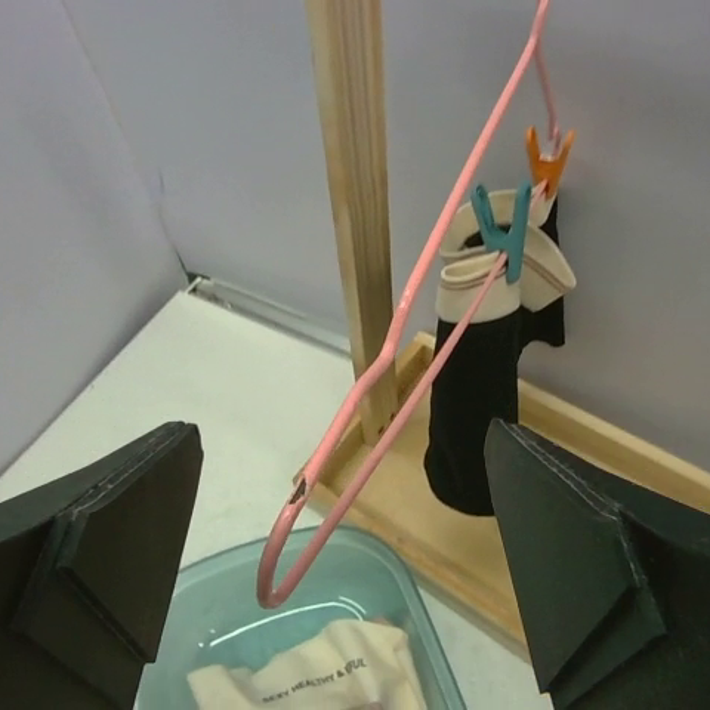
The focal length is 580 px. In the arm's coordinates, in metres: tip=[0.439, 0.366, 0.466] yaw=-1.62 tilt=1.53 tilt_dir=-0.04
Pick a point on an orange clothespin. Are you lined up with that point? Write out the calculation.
Orange clothespin: at (545, 166)
Going straight down, the gripper lands at: (382, 684)
Error right in the image ~ 0.139 m
Error up in the image ~ 0.294 m
Image right, in the arm's axes = (cos(yaw), sin(yaw)) = (cos(-1.62), sin(-1.62)) = (-0.049, -0.999)
Image up, in the arm's axes = (-sin(yaw), cos(yaw)) = (0.999, -0.049)
Move = error right * image right + error up * image up = 0.139 * (-0.049, -0.999) + 0.294 * (0.999, -0.049) = (0.287, -0.153) m
Target = tip + move = (0.439, 0.366) + (0.287, -0.153) = (0.726, 0.213) m
Length of the move = sqrt(0.287**2 + (-0.153)**2) = 0.325 m
Lined up (within 0.02 m)? 0.325 >= 0.02, so no
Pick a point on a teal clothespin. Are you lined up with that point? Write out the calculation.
Teal clothespin: at (499, 240)
Going straight down, the gripper lands at: (382, 684)
Error right in the image ~ 0.089 m
Error up in the image ~ 0.204 m
Image right, in the arm's axes = (cos(yaw), sin(yaw)) = (cos(-1.62), sin(-1.62)) = (-0.049, -0.999)
Image up, in the arm's axes = (-sin(yaw), cos(yaw)) = (0.999, -0.049)
Move = error right * image right + error up * image up = 0.089 * (-0.049, -0.999) + 0.204 * (0.999, -0.049) = (0.199, -0.099) m
Target = tip + move = (0.439, 0.366) + (0.199, -0.099) = (0.638, 0.267) m
Length of the move = sqrt(0.199**2 + (-0.099)**2) = 0.222 m
Lined up (within 0.02 m)? 0.222 >= 0.02, so no
